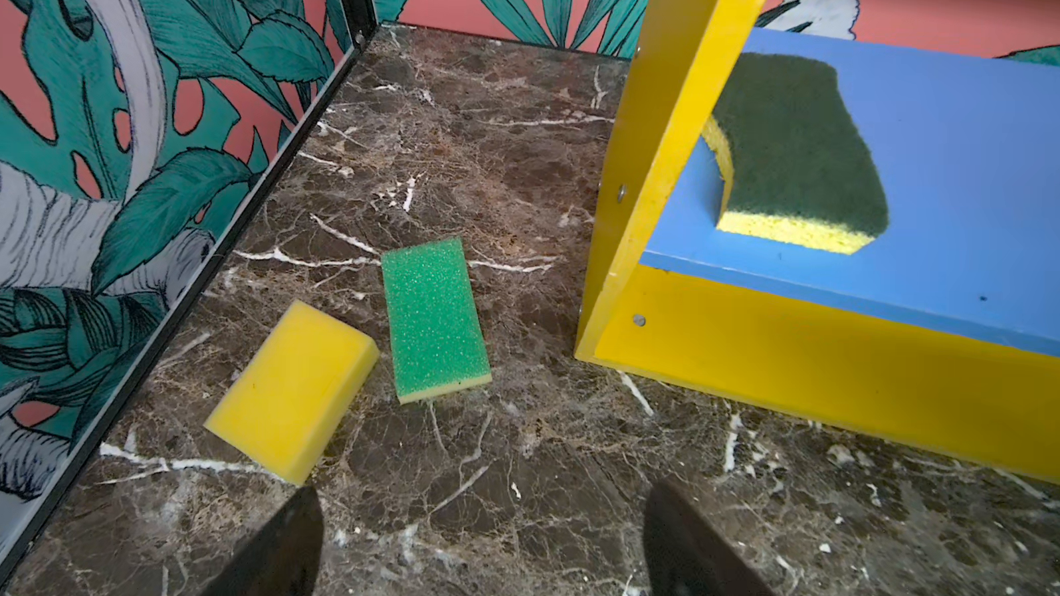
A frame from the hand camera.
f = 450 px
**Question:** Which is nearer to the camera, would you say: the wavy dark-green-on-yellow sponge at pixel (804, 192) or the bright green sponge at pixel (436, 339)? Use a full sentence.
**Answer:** Of the wavy dark-green-on-yellow sponge at pixel (804, 192) and the bright green sponge at pixel (436, 339), the shallower in depth is the wavy dark-green-on-yellow sponge.

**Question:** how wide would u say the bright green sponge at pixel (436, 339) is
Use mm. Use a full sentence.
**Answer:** In reality, the bright green sponge at pixel (436, 339) is 66 mm wide.

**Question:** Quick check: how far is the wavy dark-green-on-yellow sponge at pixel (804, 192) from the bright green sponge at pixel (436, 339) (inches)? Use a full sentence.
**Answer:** The distance separating the wavy dark-green-on-yellow sponge at pixel (804, 192) and the bright green sponge at pixel (436, 339) is roughly 9.4 in.

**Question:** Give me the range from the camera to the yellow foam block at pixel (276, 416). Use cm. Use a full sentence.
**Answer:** The z-distance from the camera to the yellow foam block at pixel (276, 416) is 29.6 cm.

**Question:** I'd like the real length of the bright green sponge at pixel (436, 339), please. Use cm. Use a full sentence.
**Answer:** The maximum extent of the bright green sponge at pixel (436, 339) is roughly 11.5 cm.

